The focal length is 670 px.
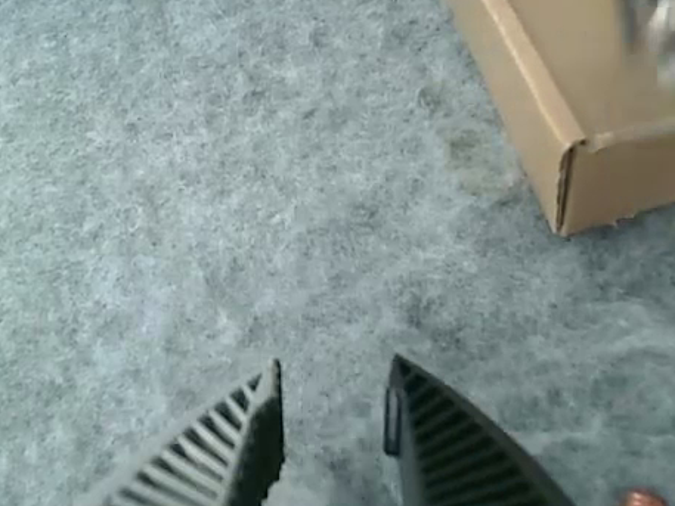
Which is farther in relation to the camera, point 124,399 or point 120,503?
point 124,399

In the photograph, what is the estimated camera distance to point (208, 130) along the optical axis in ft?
0.654

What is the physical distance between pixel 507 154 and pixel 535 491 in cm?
10.3

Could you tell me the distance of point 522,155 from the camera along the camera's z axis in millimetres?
162

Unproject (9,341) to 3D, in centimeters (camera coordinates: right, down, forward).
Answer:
(-9.1, 2.5, 18.7)

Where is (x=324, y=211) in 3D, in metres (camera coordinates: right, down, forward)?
(-0.004, -0.011, 0.179)

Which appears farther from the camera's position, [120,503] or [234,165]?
[234,165]

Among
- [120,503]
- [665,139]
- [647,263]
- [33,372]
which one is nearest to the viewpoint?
[120,503]

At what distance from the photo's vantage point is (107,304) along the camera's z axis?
184 mm

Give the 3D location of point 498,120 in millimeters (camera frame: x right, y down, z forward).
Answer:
(43, -35, 177)

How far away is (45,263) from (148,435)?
0.064 metres

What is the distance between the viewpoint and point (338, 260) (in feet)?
0.565

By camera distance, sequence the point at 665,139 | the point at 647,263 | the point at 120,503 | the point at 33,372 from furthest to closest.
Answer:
the point at 33,372 > the point at 647,263 > the point at 665,139 > the point at 120,503

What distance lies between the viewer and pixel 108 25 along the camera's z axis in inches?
8.97

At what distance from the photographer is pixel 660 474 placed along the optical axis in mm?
136

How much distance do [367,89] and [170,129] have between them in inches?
2.39

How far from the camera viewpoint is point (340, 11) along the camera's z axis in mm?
206

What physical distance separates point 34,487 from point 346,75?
0.453ft

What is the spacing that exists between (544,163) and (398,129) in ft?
0.171

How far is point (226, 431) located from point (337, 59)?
5.09 inches

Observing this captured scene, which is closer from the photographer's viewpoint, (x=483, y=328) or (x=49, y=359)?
(x=483, y=328)

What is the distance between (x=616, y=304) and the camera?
0.495 feet

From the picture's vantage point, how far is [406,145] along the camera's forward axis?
181mm
